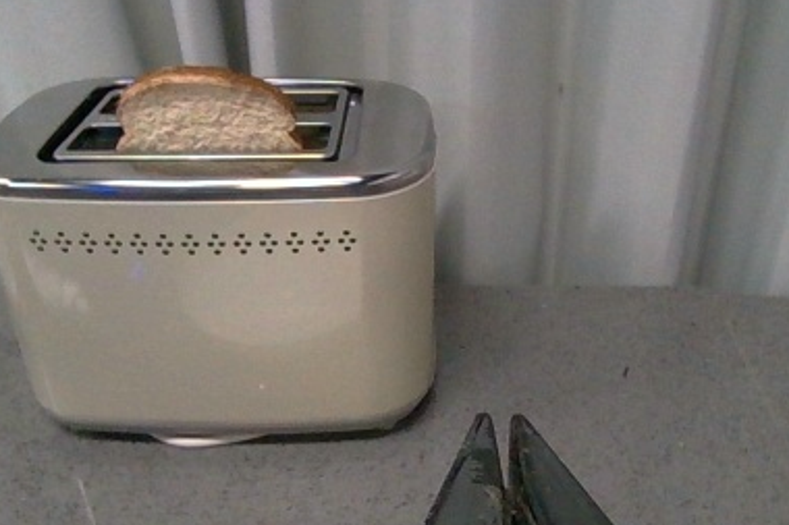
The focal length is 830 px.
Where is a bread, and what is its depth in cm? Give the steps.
Position in the image: (181, 111)
Edges: (117, 109), (293, 109)
Apparent size = 293 - 117 = 176 px
Actual size ≈ 9.1 cm
Depth = focal length · actual size / apparent size = 830 · 9.1 / 176 = 42.9 cm
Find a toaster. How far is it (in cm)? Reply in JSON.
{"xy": [198, 293], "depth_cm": 43.8}
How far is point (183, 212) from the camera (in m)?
0.413
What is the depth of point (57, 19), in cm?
55.6
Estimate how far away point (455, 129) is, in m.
0.616
